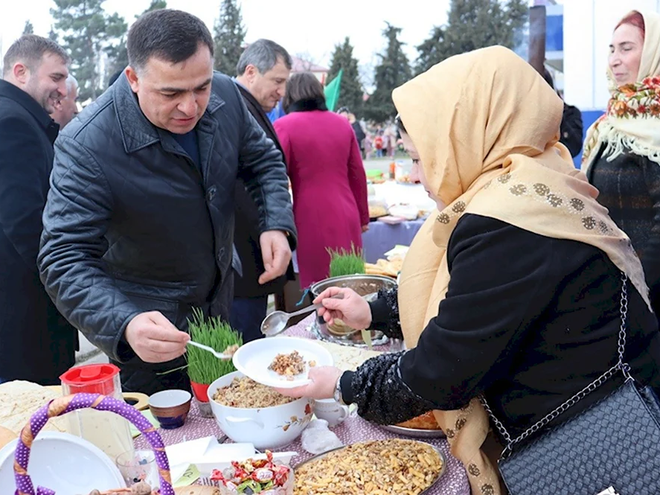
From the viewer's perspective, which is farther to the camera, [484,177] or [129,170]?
[129,170]

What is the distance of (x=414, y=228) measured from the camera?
192 inches

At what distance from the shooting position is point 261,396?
1583 mm

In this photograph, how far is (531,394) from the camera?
1.39 meters

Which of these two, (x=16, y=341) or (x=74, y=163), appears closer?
(x=74, y=163)

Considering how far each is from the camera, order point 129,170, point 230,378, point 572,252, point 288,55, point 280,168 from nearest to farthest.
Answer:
point 572,252 < point 230,378 < point 129,170 < point 280,168 < point 288,55

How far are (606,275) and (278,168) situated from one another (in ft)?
5.24

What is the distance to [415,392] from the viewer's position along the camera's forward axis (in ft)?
4.56

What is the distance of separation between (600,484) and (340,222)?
3.30 m

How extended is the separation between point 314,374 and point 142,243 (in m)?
0.93

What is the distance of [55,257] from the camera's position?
1.87 meters

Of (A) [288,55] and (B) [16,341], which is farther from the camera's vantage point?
(A) [288,55]

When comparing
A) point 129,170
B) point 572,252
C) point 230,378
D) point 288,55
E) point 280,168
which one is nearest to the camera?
point 572,252

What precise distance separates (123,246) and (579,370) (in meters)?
1.54

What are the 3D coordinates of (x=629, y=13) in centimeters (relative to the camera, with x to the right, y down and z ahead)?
(150, -117, 305)

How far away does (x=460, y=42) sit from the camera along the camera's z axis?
28.8 metres

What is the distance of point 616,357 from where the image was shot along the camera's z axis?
1.36 m

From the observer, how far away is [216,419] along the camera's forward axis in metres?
1.61

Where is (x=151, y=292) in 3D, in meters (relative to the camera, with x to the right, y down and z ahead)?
(-0.65, 0.17, 2.18)

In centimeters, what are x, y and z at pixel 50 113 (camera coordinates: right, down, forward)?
(-154, -74, 328)

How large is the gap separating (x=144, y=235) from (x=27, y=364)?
147 centimetres

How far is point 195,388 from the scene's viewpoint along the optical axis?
1.76m

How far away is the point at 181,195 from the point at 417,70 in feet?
95.4
